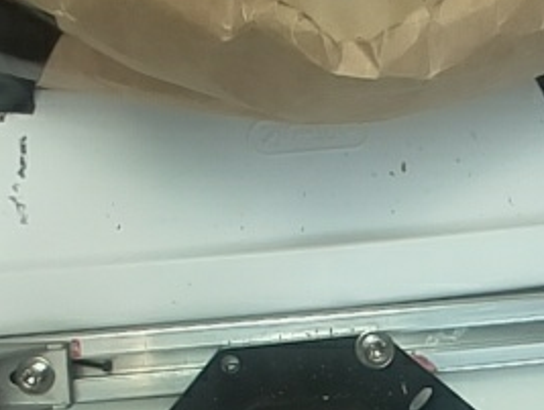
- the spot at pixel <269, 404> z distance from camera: 0.299 meters
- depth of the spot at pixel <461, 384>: 0.330 meters
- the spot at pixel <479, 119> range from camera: 0.333 meters
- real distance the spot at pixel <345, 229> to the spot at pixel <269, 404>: 0.090 meters
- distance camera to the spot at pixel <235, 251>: 0.320 meters
